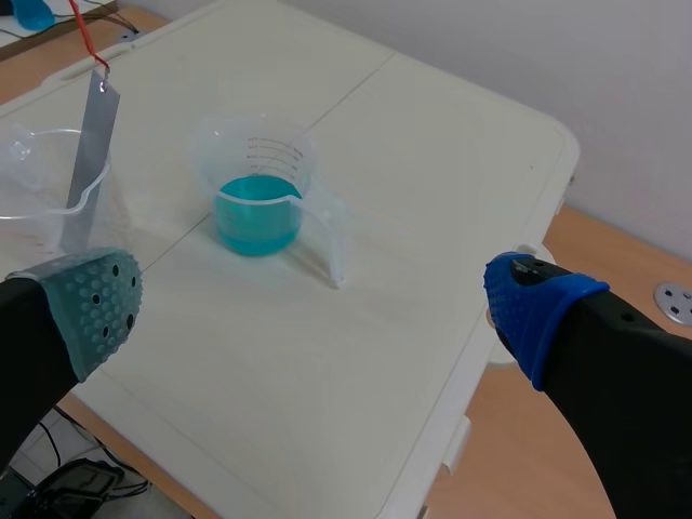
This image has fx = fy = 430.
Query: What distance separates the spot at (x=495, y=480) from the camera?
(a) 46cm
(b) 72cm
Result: a
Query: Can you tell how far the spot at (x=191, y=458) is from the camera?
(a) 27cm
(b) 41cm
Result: a
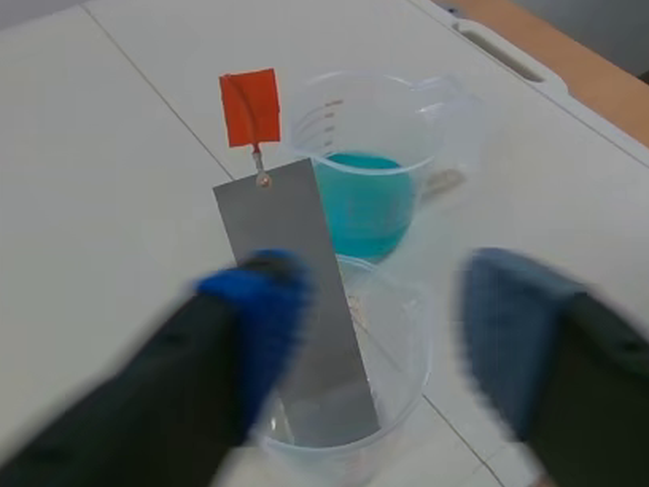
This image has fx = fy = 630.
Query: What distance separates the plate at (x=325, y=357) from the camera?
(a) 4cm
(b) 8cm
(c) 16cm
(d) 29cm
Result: d
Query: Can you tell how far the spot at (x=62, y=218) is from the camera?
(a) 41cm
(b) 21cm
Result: a
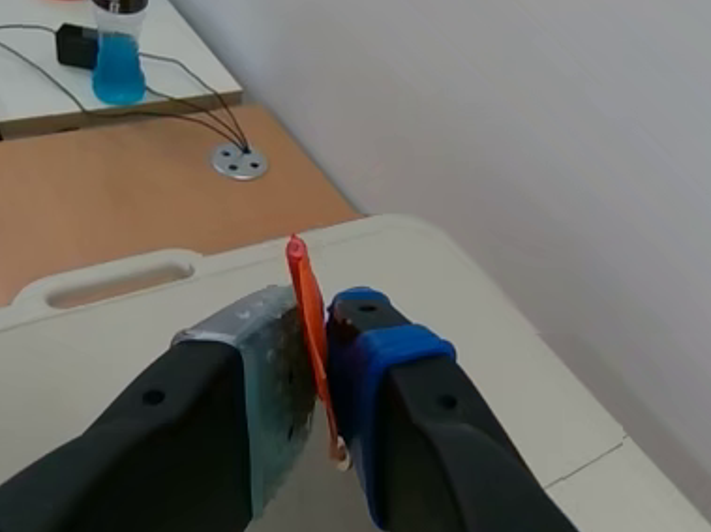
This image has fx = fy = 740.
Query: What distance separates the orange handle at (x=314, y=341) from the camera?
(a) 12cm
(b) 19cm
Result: a
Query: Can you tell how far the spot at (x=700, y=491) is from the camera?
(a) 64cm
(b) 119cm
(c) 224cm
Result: a
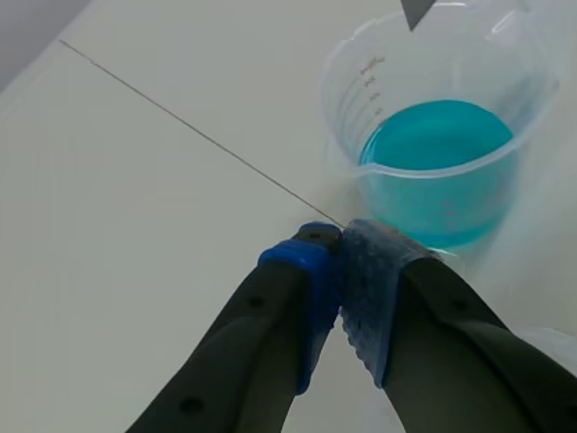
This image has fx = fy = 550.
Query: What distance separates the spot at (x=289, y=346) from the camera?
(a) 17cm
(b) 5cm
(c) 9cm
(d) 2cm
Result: c
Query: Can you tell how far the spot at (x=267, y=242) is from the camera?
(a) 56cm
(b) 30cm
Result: b
